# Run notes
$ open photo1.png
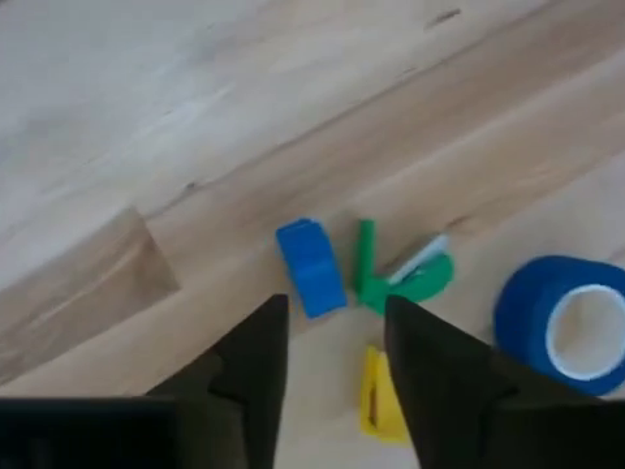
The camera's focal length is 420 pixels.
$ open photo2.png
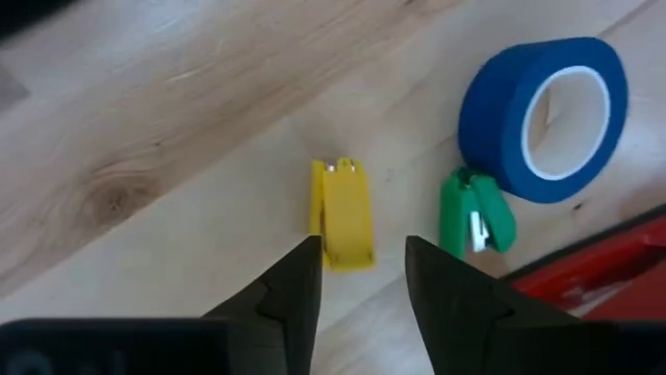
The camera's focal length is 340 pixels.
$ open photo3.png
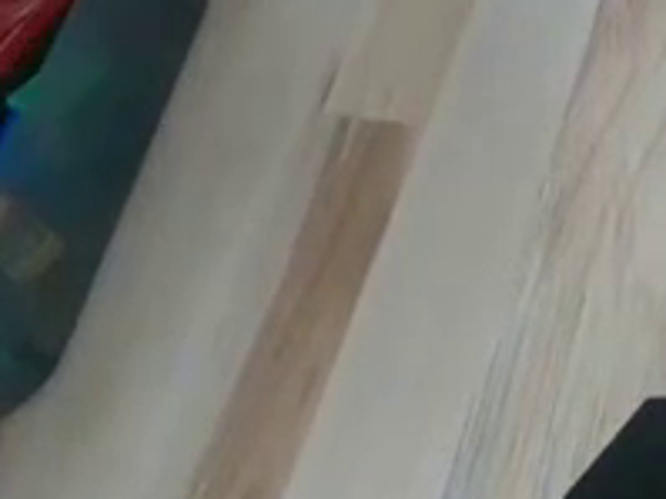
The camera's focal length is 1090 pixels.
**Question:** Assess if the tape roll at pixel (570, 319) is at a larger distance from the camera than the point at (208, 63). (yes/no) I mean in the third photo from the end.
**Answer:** Yes.

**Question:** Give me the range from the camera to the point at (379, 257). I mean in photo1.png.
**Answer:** About 19.2 cm.

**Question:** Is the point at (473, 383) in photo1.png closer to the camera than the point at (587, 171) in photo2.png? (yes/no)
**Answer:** Yes.

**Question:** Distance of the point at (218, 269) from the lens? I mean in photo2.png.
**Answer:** About 12.8 cm.

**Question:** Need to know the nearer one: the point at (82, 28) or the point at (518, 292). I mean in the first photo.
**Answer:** The point at (82, 28).

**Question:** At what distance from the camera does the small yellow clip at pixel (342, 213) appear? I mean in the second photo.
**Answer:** About 11.5 cm.

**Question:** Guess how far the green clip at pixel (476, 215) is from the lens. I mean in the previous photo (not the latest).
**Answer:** About 13.9 cm.

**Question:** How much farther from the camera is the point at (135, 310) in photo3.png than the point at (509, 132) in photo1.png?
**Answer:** 15.5 cm.

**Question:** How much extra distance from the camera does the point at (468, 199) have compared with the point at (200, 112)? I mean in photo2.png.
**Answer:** About 2.6 cm.

